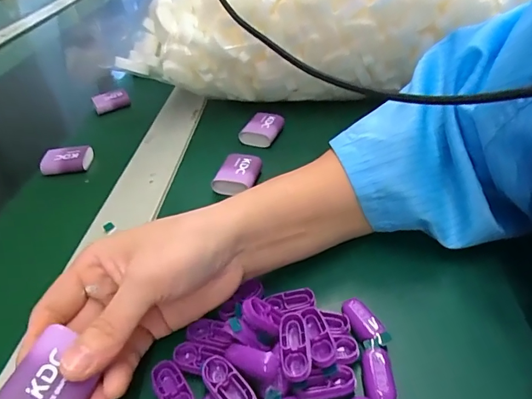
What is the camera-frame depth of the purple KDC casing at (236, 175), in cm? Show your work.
Opposite edges: (216, 174), (260, 174)
Actual size parallel to the image plane ≈ 3.9 cm
Apparent size = 260 - 216 = 44 px
Focal length ≈ 430 px
Distance from the camera = focal length · actual size / apparent size = 430 · 3.9 / 44 = 38.1 cm
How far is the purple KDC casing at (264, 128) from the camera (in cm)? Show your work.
Opposite edges: (240, 130), (282, 130)
Actual size parallel to the image plane ≈ 4.2 cm
Apparent size = 282 - 240 = 42 px
Distance from the camera = focal length · actual size / apparent size = 430 · 4.2 / 42 = 43.0 cm
